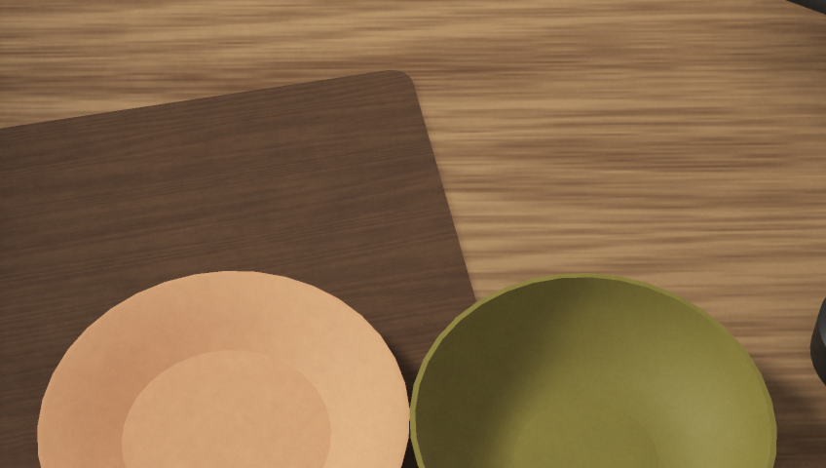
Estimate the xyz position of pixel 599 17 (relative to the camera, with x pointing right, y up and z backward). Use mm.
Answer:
(124, 144, -1230)

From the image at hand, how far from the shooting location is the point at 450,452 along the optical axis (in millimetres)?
994

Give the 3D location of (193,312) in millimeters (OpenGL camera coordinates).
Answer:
(-126, -45, -1058)

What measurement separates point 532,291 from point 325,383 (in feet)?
0.417

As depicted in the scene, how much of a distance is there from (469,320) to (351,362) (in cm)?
7.2

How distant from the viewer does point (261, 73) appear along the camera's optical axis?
1.196 metres

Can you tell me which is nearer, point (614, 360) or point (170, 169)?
point (614, 360)

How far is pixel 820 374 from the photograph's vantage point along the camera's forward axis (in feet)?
3.422

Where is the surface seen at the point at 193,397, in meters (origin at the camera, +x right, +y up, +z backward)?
(-0.123, -0.091, -1.034)

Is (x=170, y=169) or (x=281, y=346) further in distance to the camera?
(x=170, y=169)

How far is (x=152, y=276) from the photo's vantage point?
1.091 meters

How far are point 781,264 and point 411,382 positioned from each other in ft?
0.777

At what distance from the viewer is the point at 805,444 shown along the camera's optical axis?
3.356ft

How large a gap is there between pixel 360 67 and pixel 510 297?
0.239 meters

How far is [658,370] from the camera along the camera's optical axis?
1.034m

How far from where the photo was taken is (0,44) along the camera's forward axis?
1211 mm

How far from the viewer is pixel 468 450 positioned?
1004 millimetres

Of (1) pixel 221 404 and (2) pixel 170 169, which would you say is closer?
(1) pixel 221 404

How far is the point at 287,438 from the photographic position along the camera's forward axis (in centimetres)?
101.7

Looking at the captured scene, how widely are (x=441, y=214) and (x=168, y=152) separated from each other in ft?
0.579

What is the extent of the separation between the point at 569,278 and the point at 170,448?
0.240 metres
